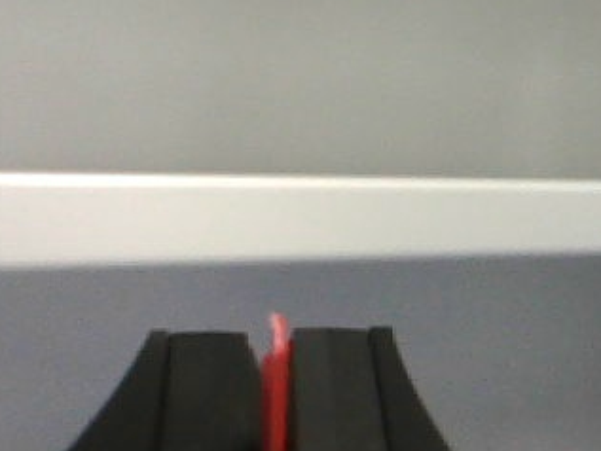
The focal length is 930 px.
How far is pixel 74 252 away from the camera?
7.52 inches

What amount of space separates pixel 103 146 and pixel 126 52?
59mm

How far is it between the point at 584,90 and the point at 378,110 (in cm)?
18.5

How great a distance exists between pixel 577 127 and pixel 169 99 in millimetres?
327

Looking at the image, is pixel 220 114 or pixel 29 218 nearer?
pixel 29 218

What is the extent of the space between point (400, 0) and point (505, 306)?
0.765 feet

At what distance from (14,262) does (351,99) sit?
1.510 ft

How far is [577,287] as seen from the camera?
0.720 m

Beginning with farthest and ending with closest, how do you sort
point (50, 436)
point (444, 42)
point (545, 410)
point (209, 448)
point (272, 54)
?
point (545, 410) > point (444, 42) > point (272, 54) > point (50, 436) > point (209, 448)

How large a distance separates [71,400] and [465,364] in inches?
11.06

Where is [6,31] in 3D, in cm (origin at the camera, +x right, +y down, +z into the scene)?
(-16.8, -11.1, 52.1)

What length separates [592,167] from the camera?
72.0 centimetres

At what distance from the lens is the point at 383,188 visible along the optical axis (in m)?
0.228

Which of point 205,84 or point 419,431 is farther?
point 205,84

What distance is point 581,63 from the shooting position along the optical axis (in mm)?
715

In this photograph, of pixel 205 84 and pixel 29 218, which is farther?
pixel 205 84

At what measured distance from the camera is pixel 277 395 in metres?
0.098

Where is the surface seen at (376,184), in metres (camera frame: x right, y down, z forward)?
(0.018, -0.010, 0.228)

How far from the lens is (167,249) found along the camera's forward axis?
0.200 meters

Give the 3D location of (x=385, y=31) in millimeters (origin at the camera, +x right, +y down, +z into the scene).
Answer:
(59, -134, 635)

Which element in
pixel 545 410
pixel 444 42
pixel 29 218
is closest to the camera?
pixel 29 218

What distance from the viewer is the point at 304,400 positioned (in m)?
0.095

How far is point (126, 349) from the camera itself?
0.559 meters
